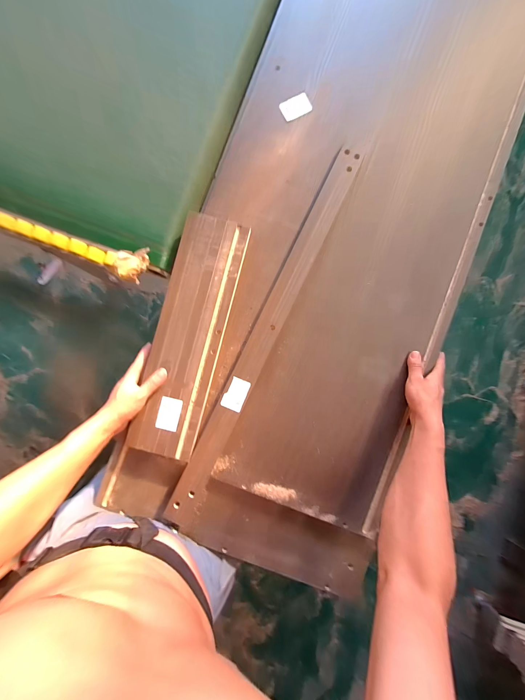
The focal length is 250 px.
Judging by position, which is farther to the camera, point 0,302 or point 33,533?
point 0,302

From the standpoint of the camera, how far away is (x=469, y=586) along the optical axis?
1420 mm

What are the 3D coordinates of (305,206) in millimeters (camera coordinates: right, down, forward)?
(87, -294, 522)

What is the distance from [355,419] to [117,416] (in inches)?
18.07

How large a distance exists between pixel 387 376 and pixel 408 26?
0.757 m

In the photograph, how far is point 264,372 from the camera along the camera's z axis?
51.5 cm

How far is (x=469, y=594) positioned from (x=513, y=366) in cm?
127.3

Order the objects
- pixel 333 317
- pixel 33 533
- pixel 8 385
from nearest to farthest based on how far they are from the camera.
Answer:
pixel 33 533
pixel 333 317
pixel 8 385

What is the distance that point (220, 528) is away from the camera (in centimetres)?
53.4

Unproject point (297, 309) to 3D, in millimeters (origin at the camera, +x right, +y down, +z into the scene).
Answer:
(71, -83, 518)

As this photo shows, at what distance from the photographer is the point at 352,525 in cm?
51.3

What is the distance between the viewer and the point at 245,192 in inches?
20.84

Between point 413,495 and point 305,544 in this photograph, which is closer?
point 413,495

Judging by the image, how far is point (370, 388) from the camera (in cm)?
53.0

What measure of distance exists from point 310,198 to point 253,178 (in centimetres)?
12.6

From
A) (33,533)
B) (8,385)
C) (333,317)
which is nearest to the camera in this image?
(33,533)

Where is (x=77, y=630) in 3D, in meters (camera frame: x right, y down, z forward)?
(-0.144, 0.219, 0.199)

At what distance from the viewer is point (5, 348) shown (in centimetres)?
137.1

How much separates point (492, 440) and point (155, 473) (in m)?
1.744

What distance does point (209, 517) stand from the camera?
0.532 meters

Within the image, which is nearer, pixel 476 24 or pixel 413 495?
pixel 413 495

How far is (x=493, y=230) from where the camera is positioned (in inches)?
58.39

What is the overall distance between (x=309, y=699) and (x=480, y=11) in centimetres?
268.5
